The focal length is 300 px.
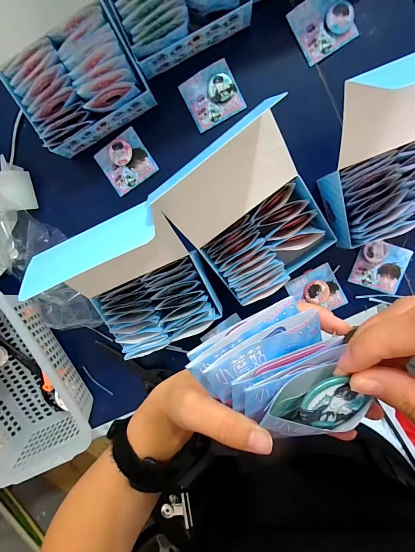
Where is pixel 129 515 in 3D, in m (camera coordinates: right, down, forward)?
(-0.065, 0.201, 0.252)

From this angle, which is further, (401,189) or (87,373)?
(87,373)

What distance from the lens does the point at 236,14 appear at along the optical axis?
35.0 centimetres

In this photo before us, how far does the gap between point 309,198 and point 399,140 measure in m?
0.109

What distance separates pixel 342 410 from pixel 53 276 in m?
0.249

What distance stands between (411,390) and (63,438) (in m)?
0.498

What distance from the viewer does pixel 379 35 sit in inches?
14.98

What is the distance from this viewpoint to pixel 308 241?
36.6 cm

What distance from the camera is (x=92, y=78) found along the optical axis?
13.81 inches

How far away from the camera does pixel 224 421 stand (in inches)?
6.29

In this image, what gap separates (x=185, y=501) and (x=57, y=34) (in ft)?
1.851

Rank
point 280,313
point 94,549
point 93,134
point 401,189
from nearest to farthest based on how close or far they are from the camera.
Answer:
1. point 280,313
2. point 94,549
3. point 401,189
4. point 93,134

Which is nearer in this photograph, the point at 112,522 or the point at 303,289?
the point at 112,522

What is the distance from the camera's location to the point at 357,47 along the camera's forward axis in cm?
38.3

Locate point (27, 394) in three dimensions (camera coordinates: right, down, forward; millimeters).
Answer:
(-299, 198, 500)

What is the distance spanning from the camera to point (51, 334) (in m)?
0.471

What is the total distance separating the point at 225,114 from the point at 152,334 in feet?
1.023

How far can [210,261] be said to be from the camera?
37.8 centimetres

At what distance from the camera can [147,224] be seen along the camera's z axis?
10.53 inches

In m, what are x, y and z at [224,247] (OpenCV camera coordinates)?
(0.022, -0.036, 0.377)

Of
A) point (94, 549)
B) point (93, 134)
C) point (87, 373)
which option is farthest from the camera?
point (87, 373)

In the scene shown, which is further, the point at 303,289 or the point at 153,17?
the point at 303,289

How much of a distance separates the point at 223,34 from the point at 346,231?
0.287 meters
